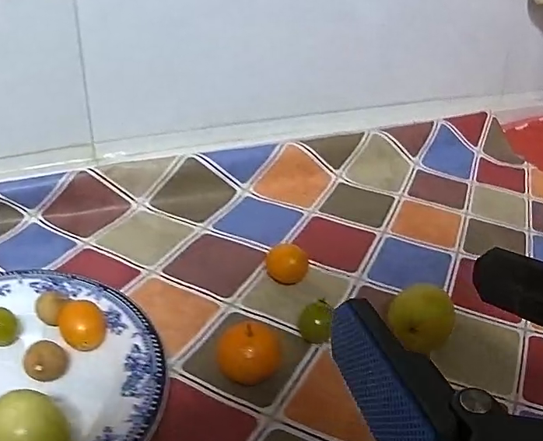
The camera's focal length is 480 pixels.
Query: Which is nearer in depth, the large green fruit at pixel [29, 430] or pixel [253, 125]?
Result: The large green fruit at pixel [29, 430].
Query: Estimate the camera's range to pixel [127, 232].
Result: 17.0 in.
Query: what depth is pixel [314, 163] at
Result: 20.5 in.
Query: What's the distance from my viewpoint to pixel [529, 193]?
Result: 20.8 in.
Query: Estimate the distance that separates the large green fruit at pixel [29, 430] and pixel [253, 125].
Result: 15.3 in.
